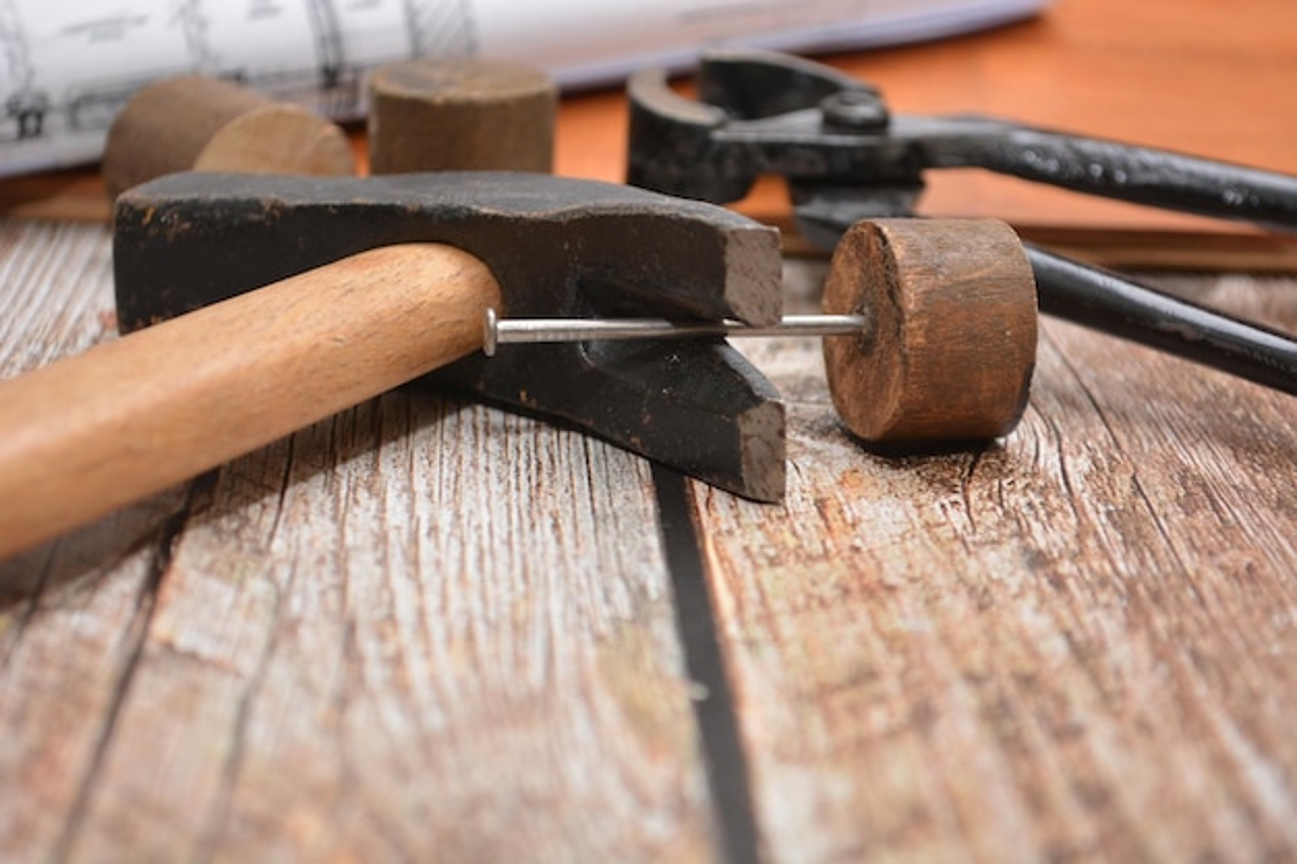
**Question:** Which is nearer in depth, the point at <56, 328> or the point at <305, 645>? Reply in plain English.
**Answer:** The point at <305, 645> is closer to the camera.

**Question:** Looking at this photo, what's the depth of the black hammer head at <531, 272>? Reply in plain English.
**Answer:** Its depth is about 35.7 cm.

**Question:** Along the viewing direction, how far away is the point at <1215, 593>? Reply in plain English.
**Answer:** Roughly 33.3 cm.

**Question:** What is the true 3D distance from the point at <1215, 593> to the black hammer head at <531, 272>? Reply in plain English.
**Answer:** Around 11.3 cm, point to point.

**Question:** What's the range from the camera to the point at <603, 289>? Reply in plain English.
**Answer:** Looks like 35.6 cm.

